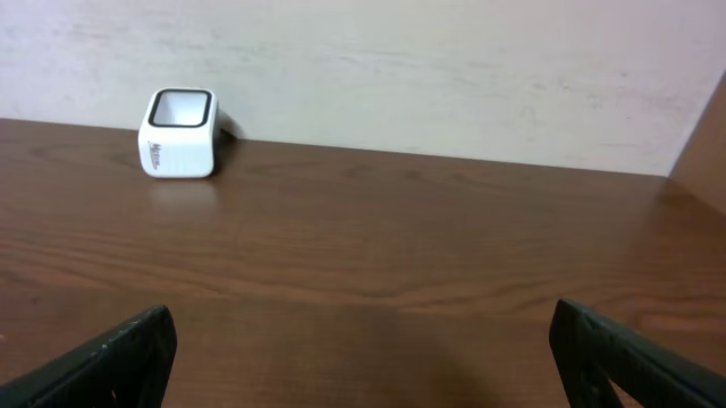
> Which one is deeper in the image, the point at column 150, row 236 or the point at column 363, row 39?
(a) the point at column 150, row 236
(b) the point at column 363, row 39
(b)
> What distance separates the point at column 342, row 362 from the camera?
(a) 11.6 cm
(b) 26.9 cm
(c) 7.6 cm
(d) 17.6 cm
(b)
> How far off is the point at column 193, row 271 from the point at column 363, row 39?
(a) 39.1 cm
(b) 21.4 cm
(a)
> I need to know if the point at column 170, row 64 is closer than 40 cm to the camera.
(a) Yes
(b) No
(b)
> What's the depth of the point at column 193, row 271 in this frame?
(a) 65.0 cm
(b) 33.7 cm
(b)
